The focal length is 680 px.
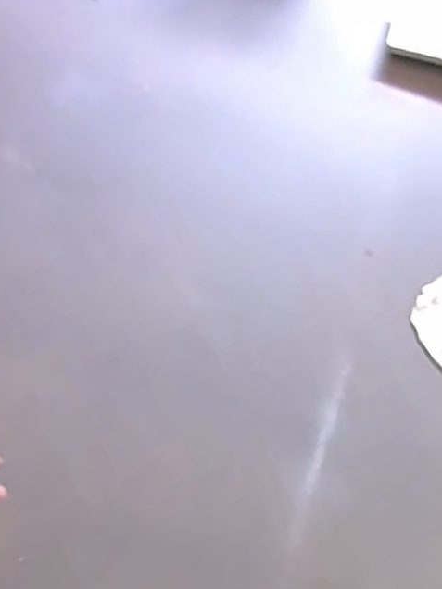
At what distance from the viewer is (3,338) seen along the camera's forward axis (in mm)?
1104

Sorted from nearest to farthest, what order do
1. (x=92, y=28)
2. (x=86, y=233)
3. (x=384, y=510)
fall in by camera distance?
(x=384, y=510)
(x=86, y=233)
(x=92, y=28)

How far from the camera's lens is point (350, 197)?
49.21 inches

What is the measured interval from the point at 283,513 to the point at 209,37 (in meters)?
0.92

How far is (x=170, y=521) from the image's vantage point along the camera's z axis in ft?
3.45

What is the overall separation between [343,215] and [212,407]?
0.41m

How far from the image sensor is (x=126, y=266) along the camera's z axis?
117.1 cm

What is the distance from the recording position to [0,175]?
3.910ft

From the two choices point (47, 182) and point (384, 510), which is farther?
point (47, 182)

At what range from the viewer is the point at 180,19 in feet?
4.52

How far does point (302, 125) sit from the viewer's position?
4.291 ft

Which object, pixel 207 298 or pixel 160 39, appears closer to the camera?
pixel 207 298

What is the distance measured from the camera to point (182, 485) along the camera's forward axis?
3.532 ft

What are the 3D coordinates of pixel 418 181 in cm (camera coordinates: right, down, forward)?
(34.8, -20.2, 126.0)

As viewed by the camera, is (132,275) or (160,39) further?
(160,39)

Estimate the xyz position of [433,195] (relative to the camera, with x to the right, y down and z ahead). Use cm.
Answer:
(36.9, -17.3, 124.2)

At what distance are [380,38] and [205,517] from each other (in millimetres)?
964

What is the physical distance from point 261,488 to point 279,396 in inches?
5.90

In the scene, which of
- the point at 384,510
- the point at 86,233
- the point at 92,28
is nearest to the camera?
the point at 384,510

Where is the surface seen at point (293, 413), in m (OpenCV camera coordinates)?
(0.114, 0.192, 1.108)

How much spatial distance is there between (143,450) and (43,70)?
734mm

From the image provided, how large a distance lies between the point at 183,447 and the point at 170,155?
0.51m

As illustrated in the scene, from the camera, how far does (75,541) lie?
1.03 metres
